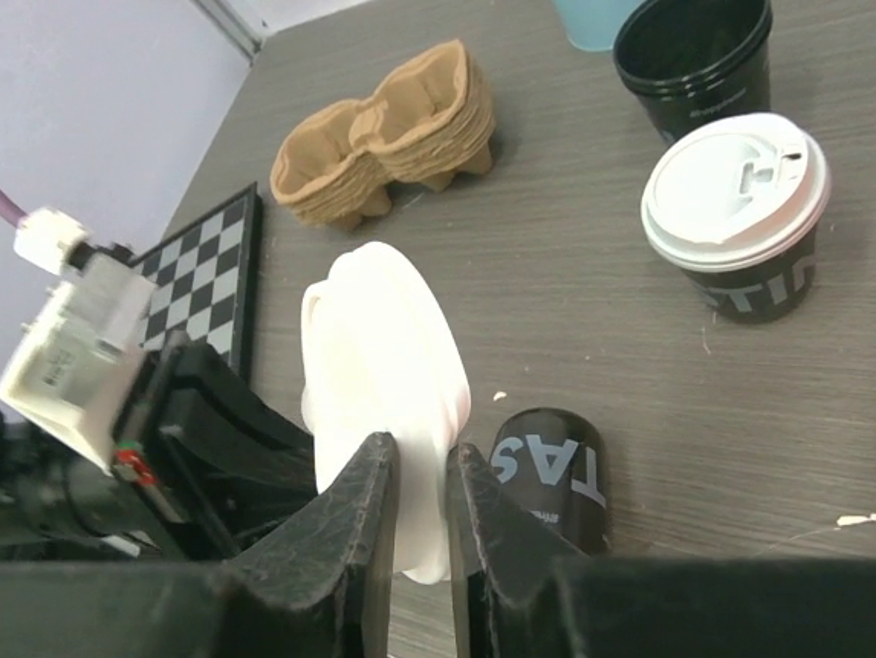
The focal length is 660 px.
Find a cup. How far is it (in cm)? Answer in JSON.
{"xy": [693, 42], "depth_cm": 43.1}
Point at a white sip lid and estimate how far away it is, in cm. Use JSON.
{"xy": [737, 187], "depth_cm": 32.8}
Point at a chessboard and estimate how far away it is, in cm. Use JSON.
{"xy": [202, 267], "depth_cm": 74.2}
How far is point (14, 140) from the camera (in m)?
0.798
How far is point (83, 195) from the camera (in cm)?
86.6
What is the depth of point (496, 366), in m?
0.490
